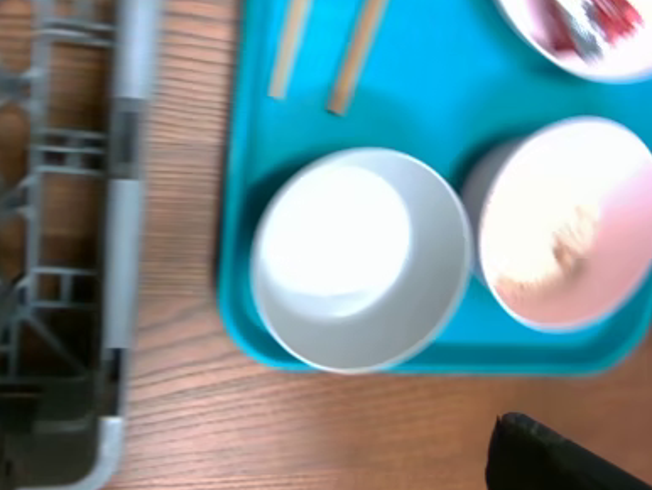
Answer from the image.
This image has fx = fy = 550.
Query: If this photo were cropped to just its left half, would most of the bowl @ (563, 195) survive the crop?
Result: no
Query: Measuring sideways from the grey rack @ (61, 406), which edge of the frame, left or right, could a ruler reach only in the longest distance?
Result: right
